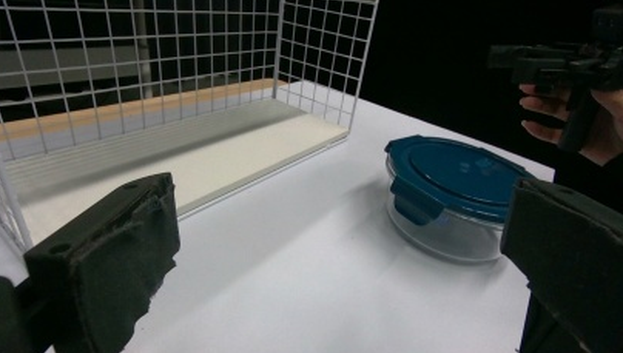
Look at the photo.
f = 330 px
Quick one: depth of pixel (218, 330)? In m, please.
roughly 0.210 m

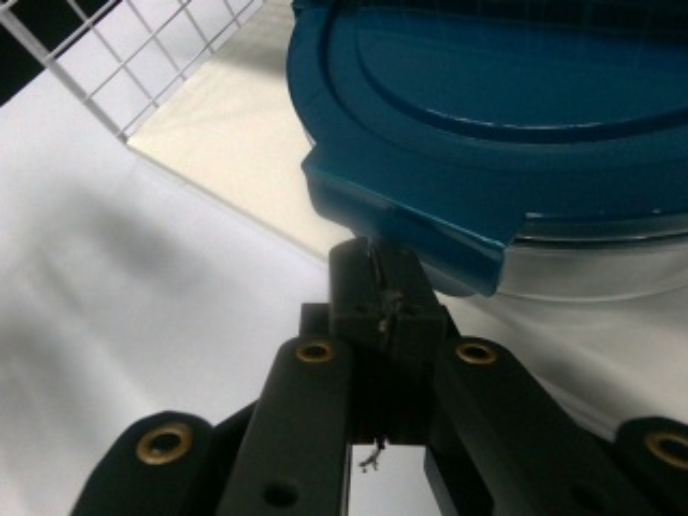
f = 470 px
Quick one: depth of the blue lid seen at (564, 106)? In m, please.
roughly 0.090 m

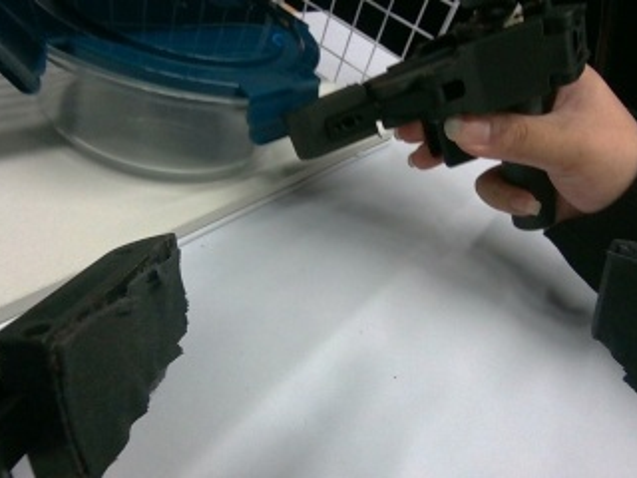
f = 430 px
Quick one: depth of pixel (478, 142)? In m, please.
roughly 0.191 m

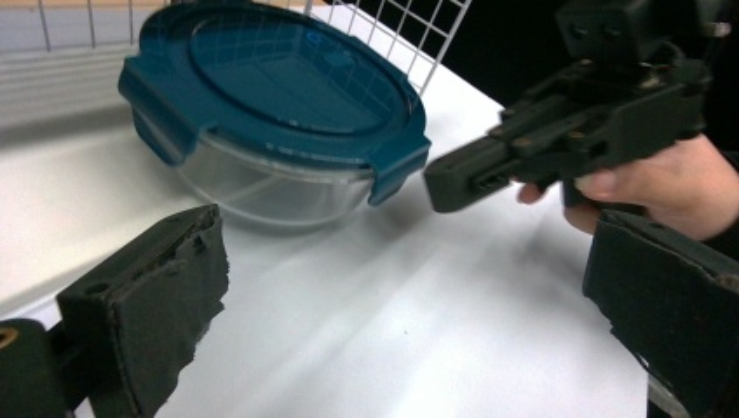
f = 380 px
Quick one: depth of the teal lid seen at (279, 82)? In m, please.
roughly 0.211 m

